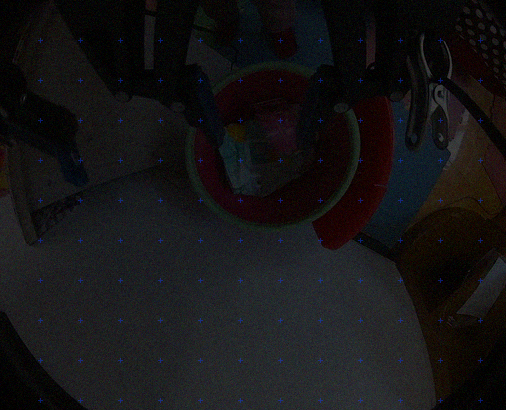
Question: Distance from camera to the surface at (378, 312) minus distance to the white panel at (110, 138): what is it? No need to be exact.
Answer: 5 centimeters.

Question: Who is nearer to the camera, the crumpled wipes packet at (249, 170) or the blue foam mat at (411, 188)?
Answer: The crumpled wipes packet.

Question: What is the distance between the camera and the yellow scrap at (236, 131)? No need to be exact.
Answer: 34 centimeters.

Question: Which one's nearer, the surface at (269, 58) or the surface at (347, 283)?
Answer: The surface at (347, 283).

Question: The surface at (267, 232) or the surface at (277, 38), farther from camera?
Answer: The surface at (277, 38).

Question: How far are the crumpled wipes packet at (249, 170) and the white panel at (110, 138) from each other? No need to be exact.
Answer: 29 centimeters.

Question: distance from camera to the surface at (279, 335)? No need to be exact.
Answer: 23 centimeters.

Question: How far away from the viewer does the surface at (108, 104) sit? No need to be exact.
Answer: 24 centimeters.

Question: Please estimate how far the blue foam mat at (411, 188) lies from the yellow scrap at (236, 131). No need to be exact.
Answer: 73 centimeters.

